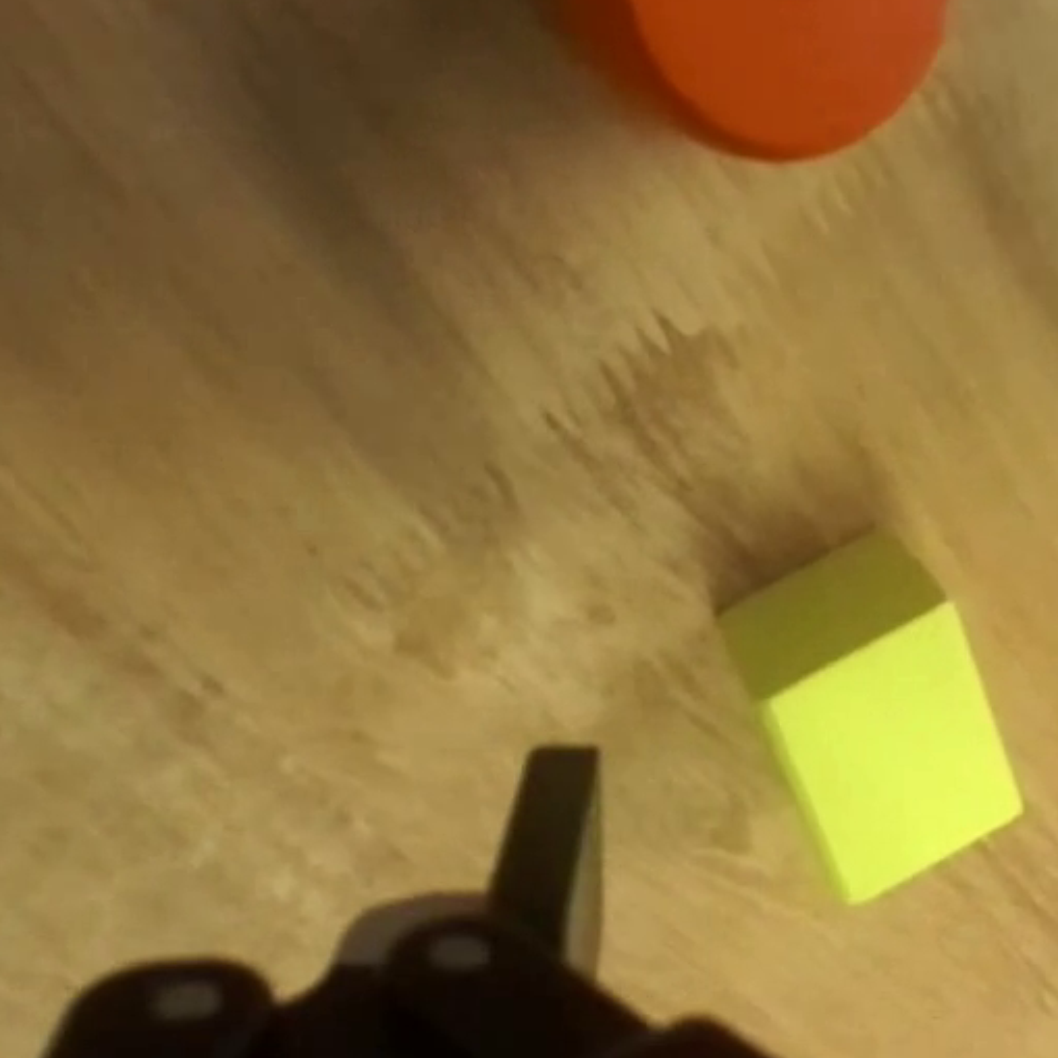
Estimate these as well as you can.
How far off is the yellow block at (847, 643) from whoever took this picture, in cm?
around 18.9 centimeters

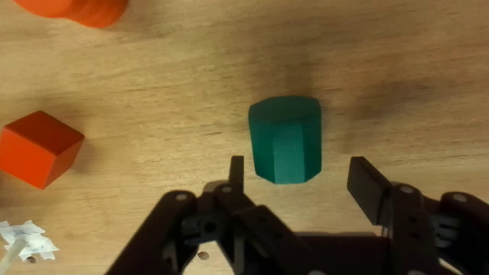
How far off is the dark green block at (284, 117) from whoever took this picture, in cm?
around 13.8 centimeters

